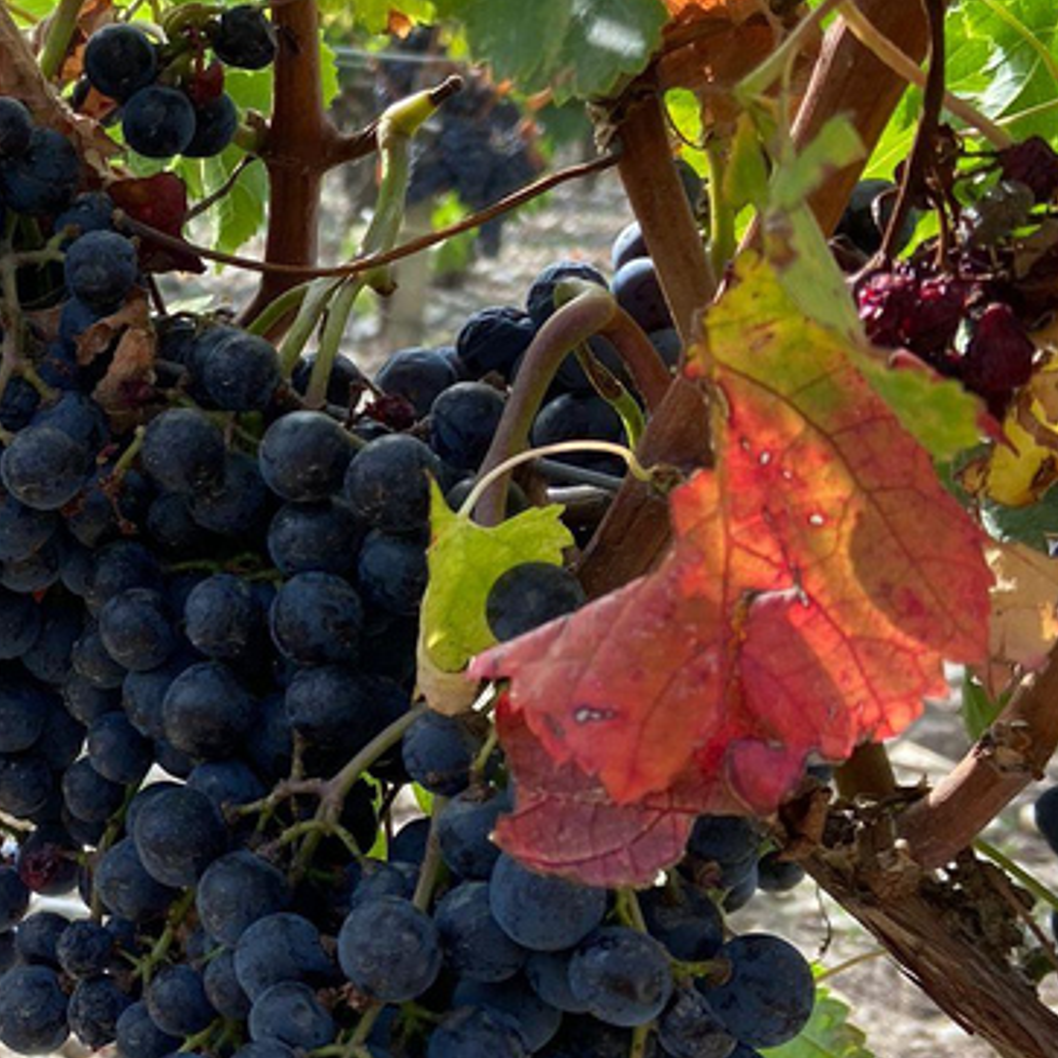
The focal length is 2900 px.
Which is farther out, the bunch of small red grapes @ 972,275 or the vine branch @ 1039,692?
vine branch
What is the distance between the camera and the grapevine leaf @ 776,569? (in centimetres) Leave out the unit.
35.8
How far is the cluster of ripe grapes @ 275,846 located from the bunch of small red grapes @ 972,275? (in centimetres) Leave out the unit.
12.3
